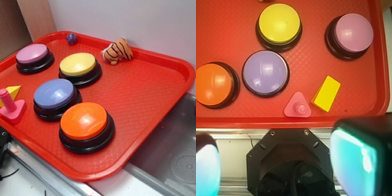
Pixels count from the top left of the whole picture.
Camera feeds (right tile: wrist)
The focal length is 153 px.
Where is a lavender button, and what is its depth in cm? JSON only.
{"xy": [266, 72], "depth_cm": 24.7}
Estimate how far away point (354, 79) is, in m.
0.29
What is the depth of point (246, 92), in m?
0.28
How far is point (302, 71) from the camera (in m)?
0.29
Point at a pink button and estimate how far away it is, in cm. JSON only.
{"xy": [349, 36], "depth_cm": 25.5}
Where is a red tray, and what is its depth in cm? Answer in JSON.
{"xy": [220, 17], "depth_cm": 28.7}
